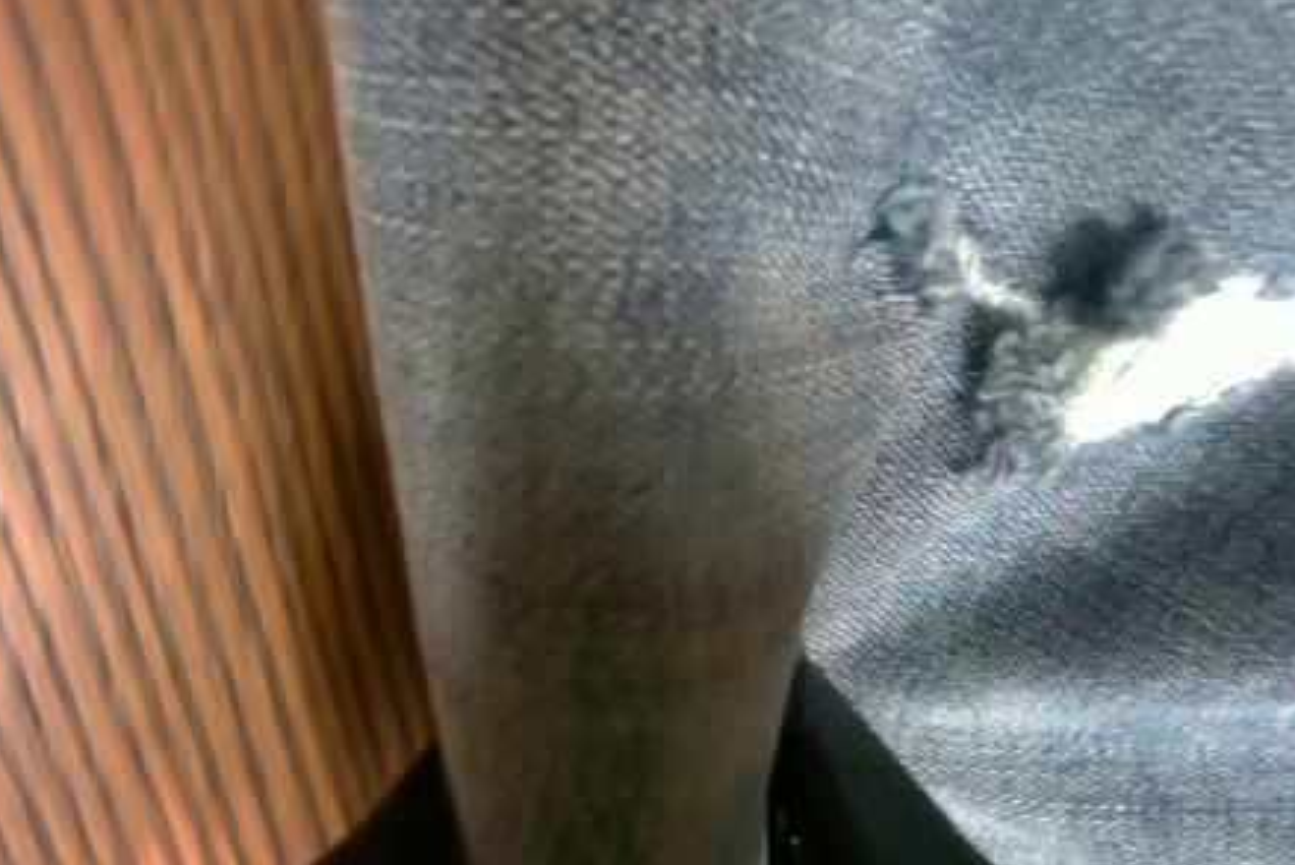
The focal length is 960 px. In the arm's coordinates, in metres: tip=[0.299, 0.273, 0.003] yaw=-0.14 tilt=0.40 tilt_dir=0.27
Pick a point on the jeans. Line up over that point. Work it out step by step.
Jeans: at (1243, 36)
Going straight down, the gripper lands at: (657, 701)
Offset right in the picture ≈ 0.063 m
Offset up in the picture ≈ 0.064 m
Picture right, in the arm's axes = (cos(yaw), sin(yaw)) = (cos(-0.14), sin(-0.14)) = (0.990, -0.140)
Picture up, in the arm's axes = (-sin(yaw), cos(yaw)) = (0.140, 0.990)
Move = offset right × picture right + offset up × picture up = 0.063 × (0.990, -0.140) + 0.064 × (0.140, 0.990) = (0.071, 0.055) m
Goal = tip + move = (0.299, 0.273) + (0.071, 0.055) = (0.370, 0.328) m
Length of the move = √(0.071² + 0.055²) = 0.090 m
Lined up before the move (within 0.02 m)? 0.090 ≥ 0.02, so no
